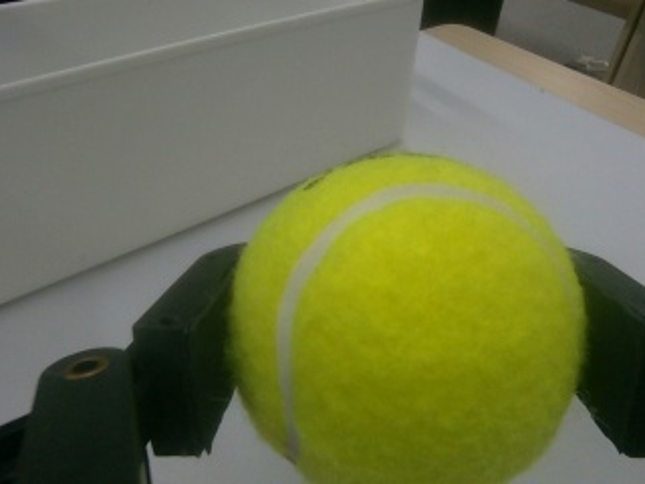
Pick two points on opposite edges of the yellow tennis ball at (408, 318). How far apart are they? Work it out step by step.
Physical size ~ 6.0 cm
Opposite edges: (232, 318), (583, 318)
Size in the image = 583 - 232 = 351 px
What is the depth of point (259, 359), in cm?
7.0
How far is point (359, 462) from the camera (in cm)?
6.5
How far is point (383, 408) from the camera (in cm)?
6.3
